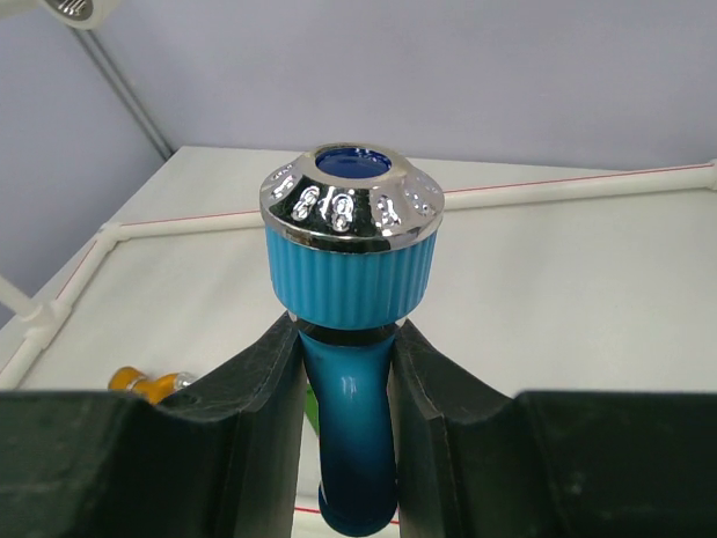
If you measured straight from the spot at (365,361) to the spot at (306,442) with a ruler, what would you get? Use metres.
0.370 metres
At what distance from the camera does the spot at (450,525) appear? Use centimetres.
5.6 centimetres
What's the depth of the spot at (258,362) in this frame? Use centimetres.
9.8 centimetres
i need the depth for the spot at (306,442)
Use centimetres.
44.1 centimetres
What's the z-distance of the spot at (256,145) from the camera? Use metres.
0.831 metres
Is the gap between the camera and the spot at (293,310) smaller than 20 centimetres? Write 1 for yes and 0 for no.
1
